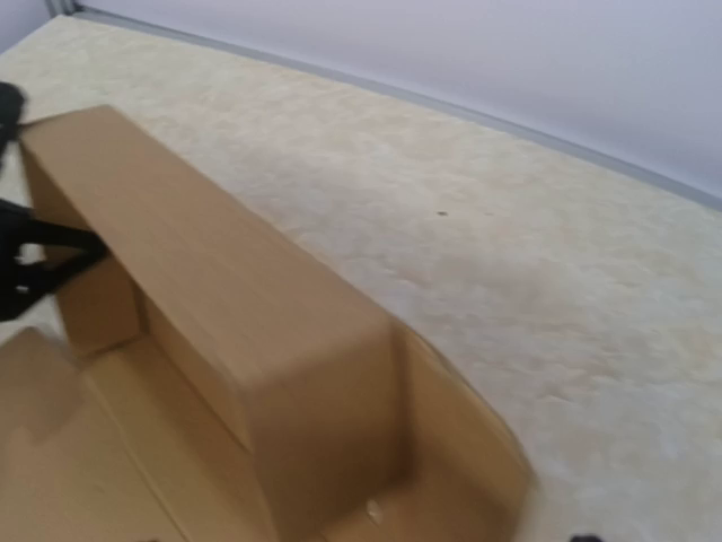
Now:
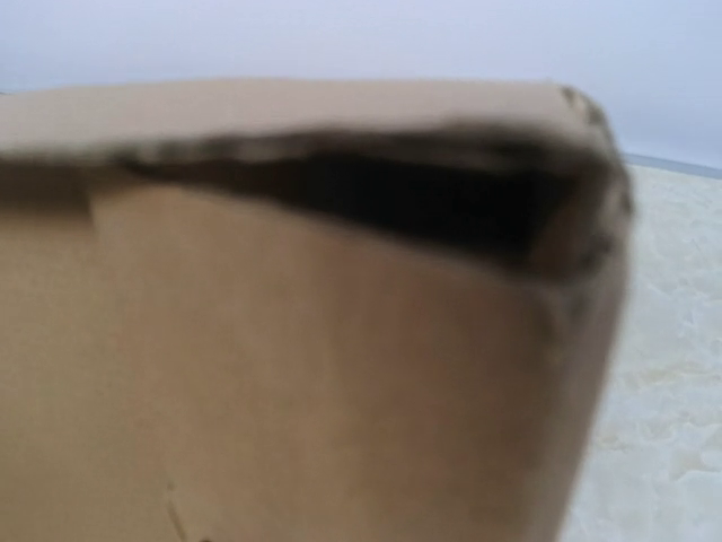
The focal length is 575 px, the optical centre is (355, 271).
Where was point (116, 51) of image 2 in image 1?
out of view
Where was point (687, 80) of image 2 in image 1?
[655, 106]
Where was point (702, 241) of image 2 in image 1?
[628, 237]
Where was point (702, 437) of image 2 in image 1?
[569, 377]
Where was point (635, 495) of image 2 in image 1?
[508, 402]
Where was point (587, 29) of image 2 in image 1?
[579, 51]
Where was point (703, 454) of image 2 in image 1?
[565, 388]
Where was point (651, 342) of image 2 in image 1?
[556, 304]
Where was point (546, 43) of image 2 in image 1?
[545, 55]
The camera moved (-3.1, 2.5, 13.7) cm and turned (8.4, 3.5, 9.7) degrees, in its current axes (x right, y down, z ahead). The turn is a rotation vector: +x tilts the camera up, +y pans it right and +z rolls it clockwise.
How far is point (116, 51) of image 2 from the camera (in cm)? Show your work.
Match in image 1: out of view, so can't triangulate
Depth ≈ 55.6 cm
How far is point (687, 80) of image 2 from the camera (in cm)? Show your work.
Match in image 1: (655, 106)
Lens distortion: too large to triangulate
Depth ≈ 41.0 cm
